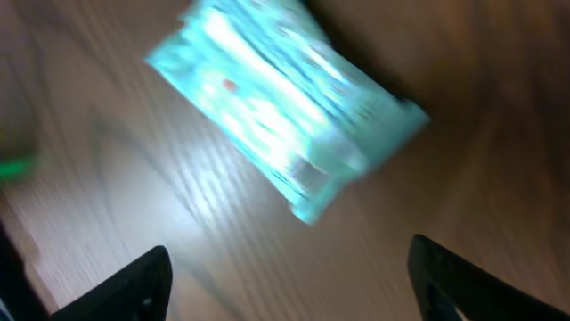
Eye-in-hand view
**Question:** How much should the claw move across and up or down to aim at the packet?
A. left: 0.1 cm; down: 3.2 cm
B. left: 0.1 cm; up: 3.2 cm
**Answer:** B

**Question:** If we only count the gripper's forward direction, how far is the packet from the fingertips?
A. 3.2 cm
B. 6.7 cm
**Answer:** B

